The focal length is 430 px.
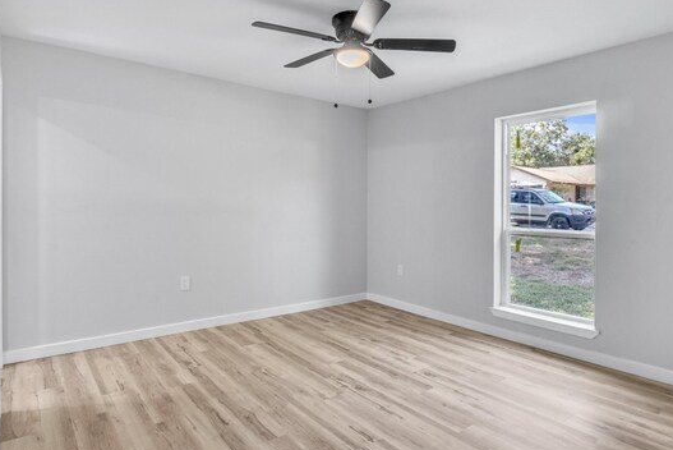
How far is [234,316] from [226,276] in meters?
0.42

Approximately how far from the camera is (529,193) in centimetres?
392

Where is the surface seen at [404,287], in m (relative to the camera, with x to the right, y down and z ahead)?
(0.81, 0.73, 5.07)

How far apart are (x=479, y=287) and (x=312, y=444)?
2514 mm

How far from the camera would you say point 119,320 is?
3.83 metres

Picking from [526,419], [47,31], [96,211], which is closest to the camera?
[526,419]

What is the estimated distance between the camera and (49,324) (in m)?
3.52

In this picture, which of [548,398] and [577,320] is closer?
[548,398]

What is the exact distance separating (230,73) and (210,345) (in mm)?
2509

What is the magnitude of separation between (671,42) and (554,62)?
82cm

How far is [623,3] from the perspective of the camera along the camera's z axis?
249 cm

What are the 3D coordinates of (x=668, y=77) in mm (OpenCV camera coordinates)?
(2357, -1047, 2912)

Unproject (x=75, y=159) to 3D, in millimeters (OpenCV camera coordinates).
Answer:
(-2158, -550, 3593)

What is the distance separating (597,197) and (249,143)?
3.29 m

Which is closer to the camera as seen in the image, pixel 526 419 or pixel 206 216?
pixel 526 419

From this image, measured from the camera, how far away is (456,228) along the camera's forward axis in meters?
4.43

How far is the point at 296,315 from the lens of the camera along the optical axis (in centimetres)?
482

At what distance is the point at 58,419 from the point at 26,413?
0.82 feet

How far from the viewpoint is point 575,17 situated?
270 centimetres

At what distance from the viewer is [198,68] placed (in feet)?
12.9

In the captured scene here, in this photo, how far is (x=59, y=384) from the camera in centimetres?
304

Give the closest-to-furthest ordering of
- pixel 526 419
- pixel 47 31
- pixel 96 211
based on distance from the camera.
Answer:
pixel 526 419 → pixel 47 31 → pixel 96 211

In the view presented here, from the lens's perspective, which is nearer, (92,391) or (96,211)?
(92,391)
